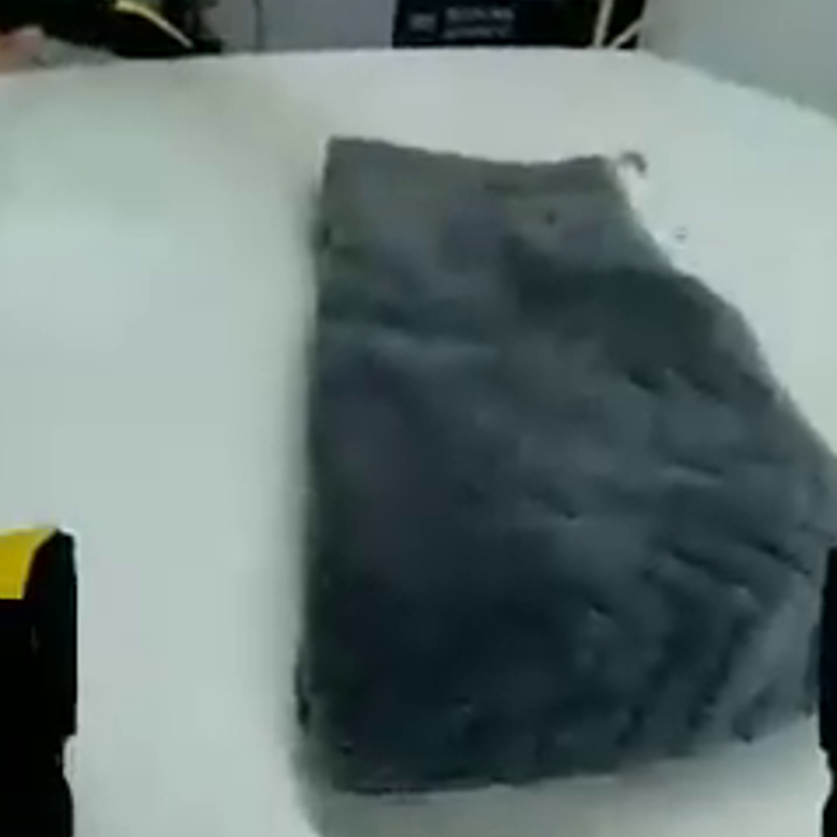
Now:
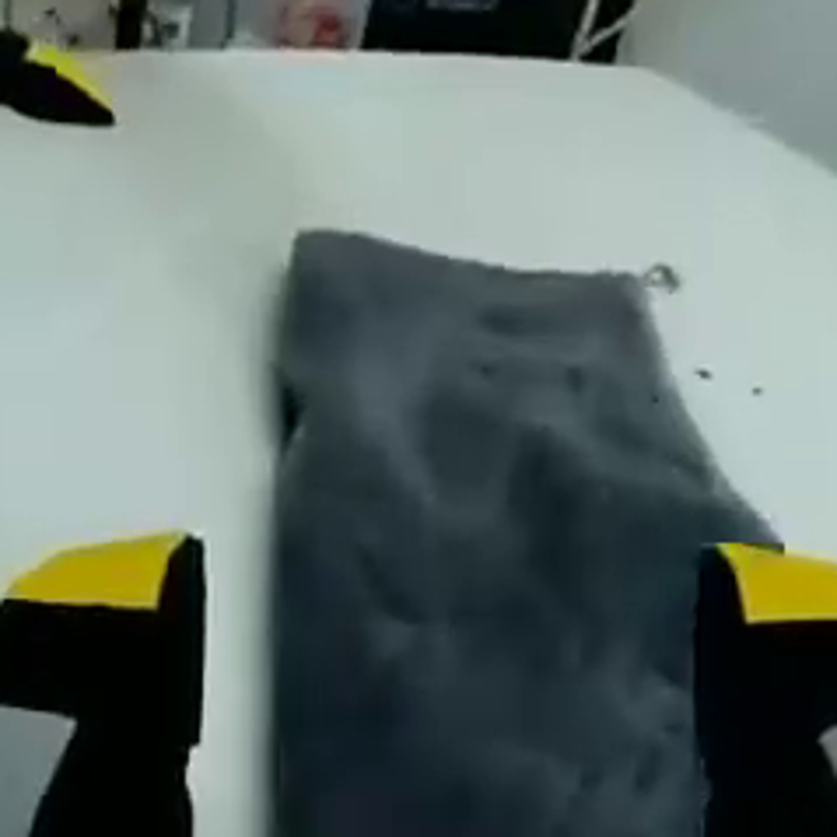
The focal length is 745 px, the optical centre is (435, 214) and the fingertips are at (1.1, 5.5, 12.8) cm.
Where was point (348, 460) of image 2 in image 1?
[371, 294]
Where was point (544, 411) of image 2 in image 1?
[540, 255]
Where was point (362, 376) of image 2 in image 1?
[380, 224]
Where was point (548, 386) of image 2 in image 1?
[534, 229]
